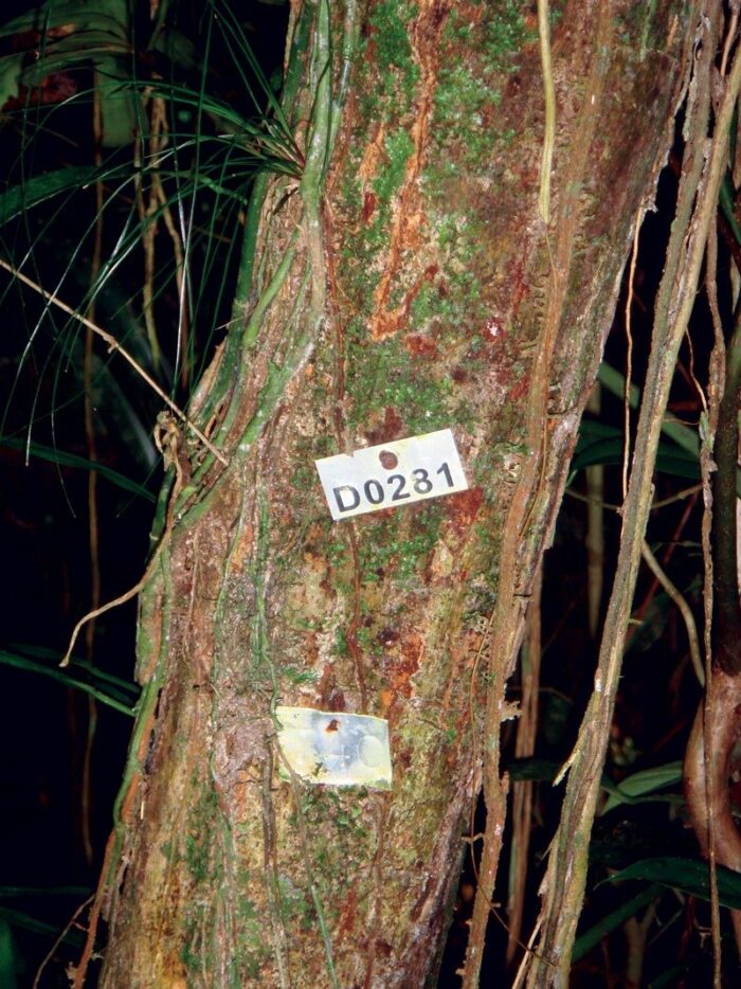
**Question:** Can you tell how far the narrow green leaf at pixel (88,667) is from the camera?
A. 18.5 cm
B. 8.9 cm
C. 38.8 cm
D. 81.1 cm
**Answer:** D

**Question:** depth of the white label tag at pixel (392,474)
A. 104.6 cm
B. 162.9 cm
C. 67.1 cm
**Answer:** C

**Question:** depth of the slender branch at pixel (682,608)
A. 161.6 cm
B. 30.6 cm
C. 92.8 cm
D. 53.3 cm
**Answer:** C

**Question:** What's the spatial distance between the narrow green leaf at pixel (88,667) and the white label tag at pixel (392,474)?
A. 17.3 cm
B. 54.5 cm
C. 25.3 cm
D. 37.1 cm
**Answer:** C

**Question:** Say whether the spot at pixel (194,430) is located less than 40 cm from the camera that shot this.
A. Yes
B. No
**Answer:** B

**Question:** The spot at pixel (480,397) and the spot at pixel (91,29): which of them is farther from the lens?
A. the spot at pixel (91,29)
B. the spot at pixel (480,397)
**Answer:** A

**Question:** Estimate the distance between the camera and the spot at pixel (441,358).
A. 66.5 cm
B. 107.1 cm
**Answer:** A

